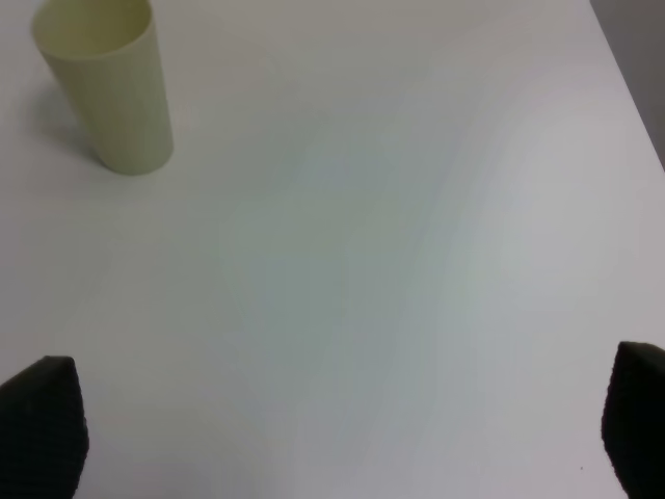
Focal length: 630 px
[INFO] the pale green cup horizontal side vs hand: left
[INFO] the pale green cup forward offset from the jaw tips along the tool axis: 35.6 centimeters
